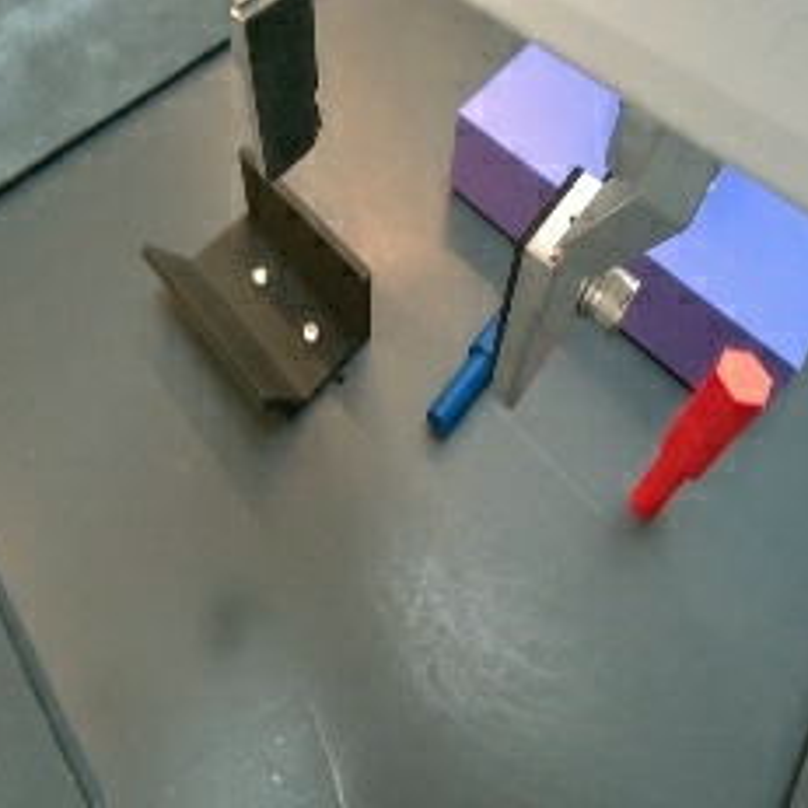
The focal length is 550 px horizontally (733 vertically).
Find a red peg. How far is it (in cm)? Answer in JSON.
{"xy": [736, 390], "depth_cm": 22.5}
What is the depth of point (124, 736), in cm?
25.7
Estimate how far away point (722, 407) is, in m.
0.230
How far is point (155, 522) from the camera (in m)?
0.303
